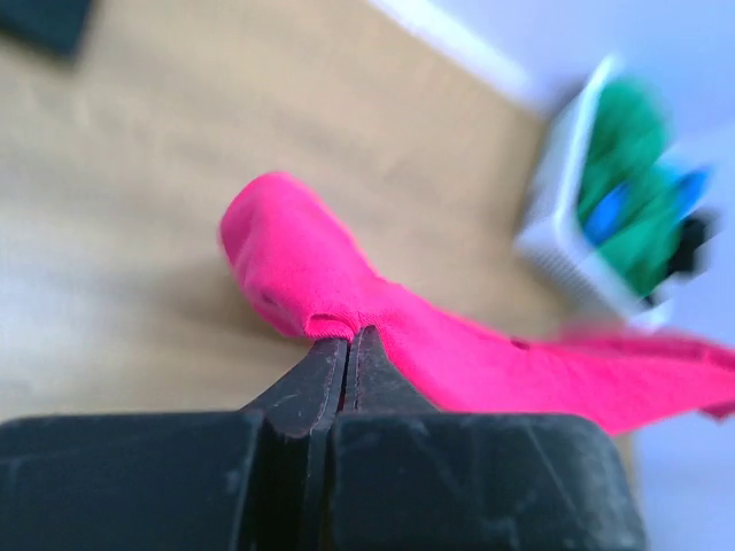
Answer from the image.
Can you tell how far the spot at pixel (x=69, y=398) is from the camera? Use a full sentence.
The depth of the spot at pixel (x=69, y=398) is 32.4 cm.
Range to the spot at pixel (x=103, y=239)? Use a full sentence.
Relative to the camera, the spot at pixel (x=103, y=239) sits at a depth of 35.7 cm.
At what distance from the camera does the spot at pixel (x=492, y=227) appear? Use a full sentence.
Relative to the camera, the spot at pixel (x=492, y=227) sits at a depth of 65.0 cm.
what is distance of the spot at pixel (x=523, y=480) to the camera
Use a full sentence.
The spot at pixel (x=523, y=480) is at a depth of 3.0 cm.
